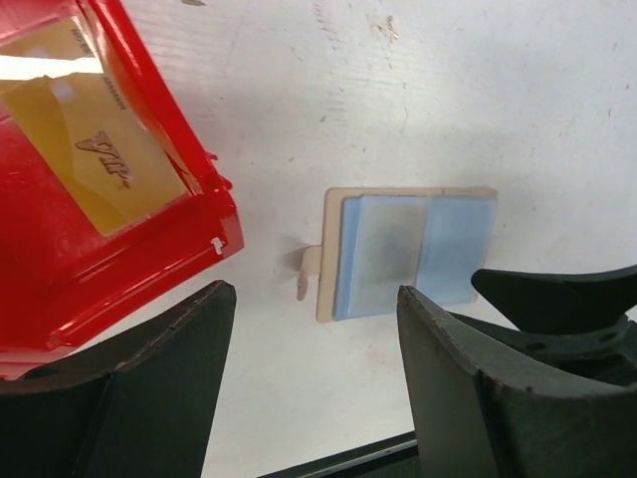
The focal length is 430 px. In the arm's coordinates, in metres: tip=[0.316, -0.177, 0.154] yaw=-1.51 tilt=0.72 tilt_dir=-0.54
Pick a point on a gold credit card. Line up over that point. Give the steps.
Gold credit card: at (44, 74)
Where the gripper would land: (244, 230)
Offset right in the picture ≈ -0.082 m
Offset up in the picture ≈ 0.077 m
Picture right, in the arm's axes = (cos(yaw), sin(yaw)) = (cos(-1.51), sin(-1.51)) = (0.061, -0.998)
Picture up, in the arm's axes = (-sin(yaw), cos(yaw)) = (0.998, 0.061)
Move = offset right * picture right + offset up * picture up = -0.082 * (0.061, -0.998) + 0.077 * (0.998, 0.061) = (0.072, 0.087) m
Goal = tip + move = (0.316, -0.177) + (0.072, 0.087) = (0.388, -0.090) m
Length of the move = sqrt(0.072^2 + 0.087^2) = 0.113 m
Already lined up (within 0.02 m)? 0.113 >= 0.02, so no
